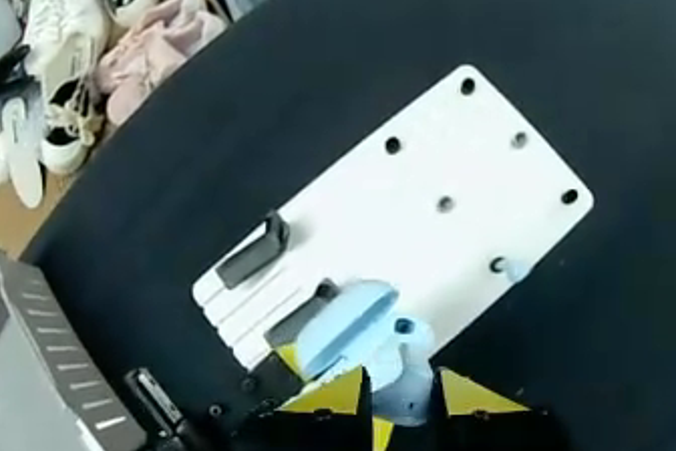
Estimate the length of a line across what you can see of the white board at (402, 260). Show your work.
Real size ≈ 16.0 cm
Edge pixels: (328, 168), (458, 331)
Size in pixels = √((458 − 328)² + (331 − 168)²) = 208 px
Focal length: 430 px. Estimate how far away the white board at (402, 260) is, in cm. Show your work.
Depth = focal length × real size / size in pixels = 430 × 16.0 / 208 = 33.1 cm
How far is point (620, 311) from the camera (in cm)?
31.5
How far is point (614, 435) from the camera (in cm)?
29.6
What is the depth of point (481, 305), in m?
0.309
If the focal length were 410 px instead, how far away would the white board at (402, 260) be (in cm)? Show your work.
Depth = focal length × real size / size in pixels = 410 × 16.0 / 208 = 31.5 cm
